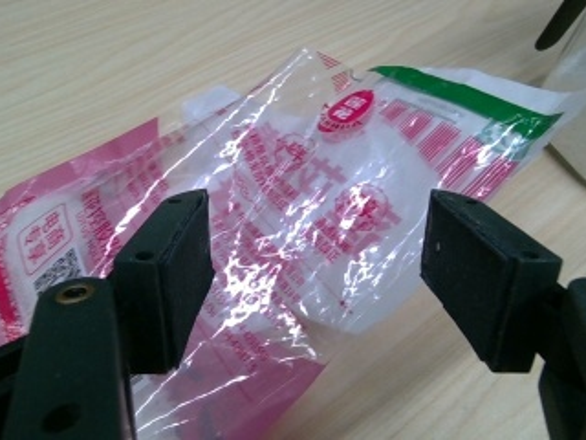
Input: Could you estimate how far the surface at (531, 208) is from the camera in centimeters?
Output: The depth is 19.9 cm.
Input: When you look at this picture and think about how far things are from the camera, which would you say is nearer, the surface at (500, 343) or the surface at (211, 120)?
Output: The nearer one is the surface at (500, 343).
Input: So which is further, the surface at (330, 325) or the surface at (149, 167)?
Output: I'd go with the surface at (149, 167).
